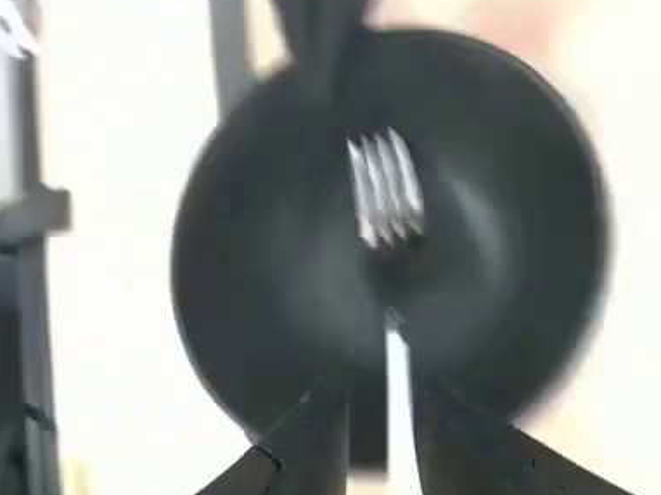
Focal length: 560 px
Looking at the image, how far left or right of the fingertips is the bowl located at (291, 317)? A rough figure will do. Don't use digits.

one inch to the left

How far must I push the gripper forward so the fingertips line up with the bowl located at (291, 317)? A rough figure will do. Don't use digits.

five inches

